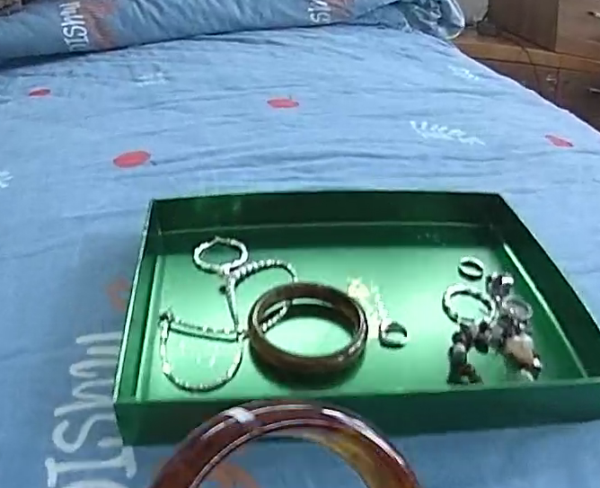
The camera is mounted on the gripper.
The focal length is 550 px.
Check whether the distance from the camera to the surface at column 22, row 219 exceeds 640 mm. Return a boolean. False
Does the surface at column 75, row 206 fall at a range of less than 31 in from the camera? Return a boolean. True
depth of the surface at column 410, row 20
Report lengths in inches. 52.2 in
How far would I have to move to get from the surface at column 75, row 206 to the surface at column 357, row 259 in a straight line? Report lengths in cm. 27.1 cm
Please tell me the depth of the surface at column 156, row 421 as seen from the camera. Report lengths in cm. 26.0 cm
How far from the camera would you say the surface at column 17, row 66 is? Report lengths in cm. 109.5 cm
